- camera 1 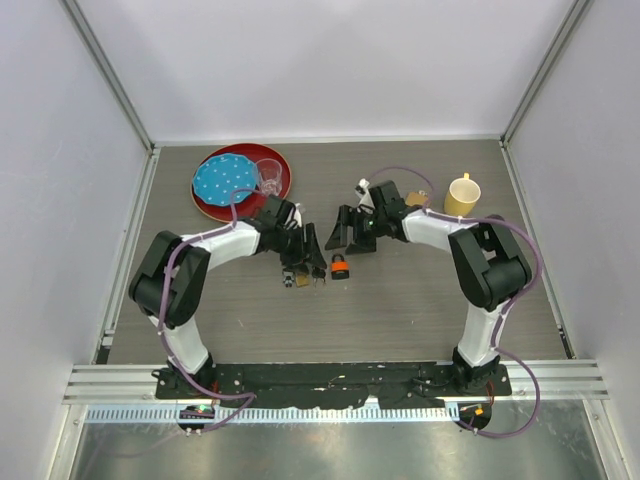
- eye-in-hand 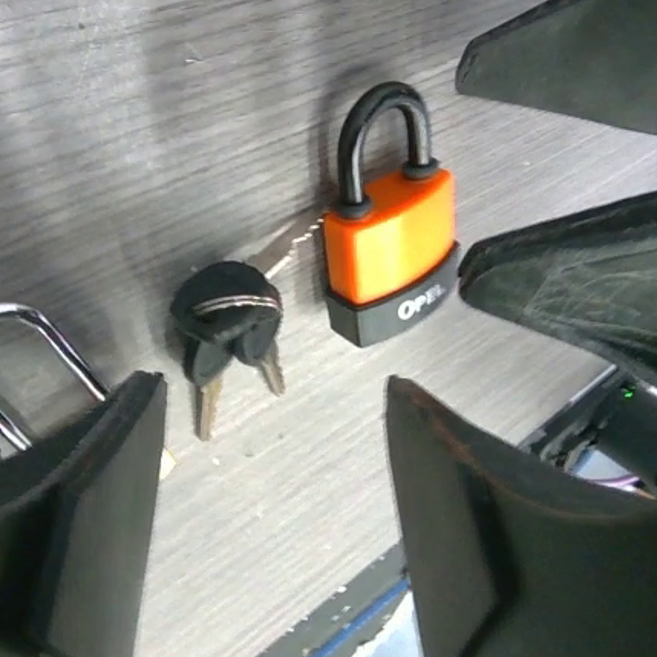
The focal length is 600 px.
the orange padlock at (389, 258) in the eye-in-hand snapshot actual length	7.3 centimetres.
